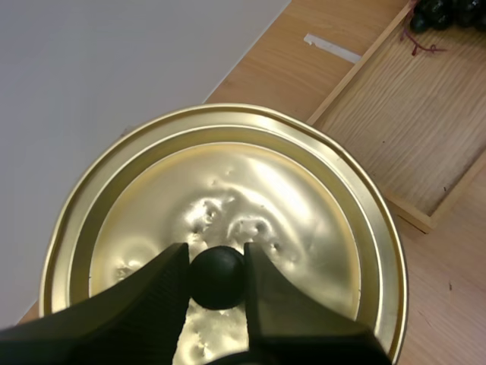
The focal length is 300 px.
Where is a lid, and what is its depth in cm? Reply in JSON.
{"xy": [206, 176], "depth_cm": 14.9}
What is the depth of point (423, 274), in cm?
26.8
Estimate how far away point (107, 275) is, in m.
0.142
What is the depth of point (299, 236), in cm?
14.2
